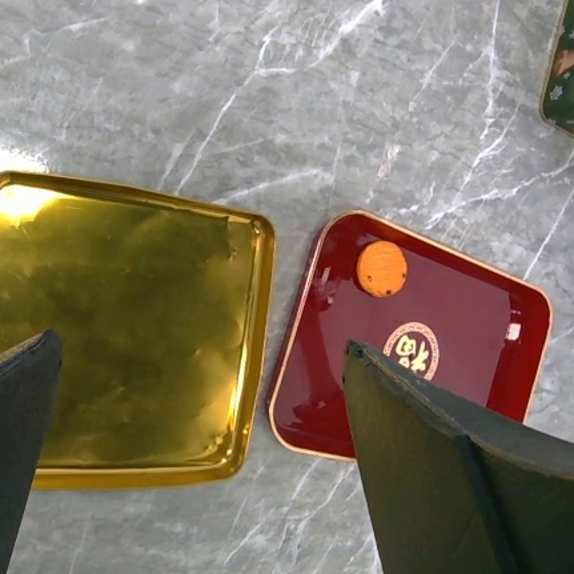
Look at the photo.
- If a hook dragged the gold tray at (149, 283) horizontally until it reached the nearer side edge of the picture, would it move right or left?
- left
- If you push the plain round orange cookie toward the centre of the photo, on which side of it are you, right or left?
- right
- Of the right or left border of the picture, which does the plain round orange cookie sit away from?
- left
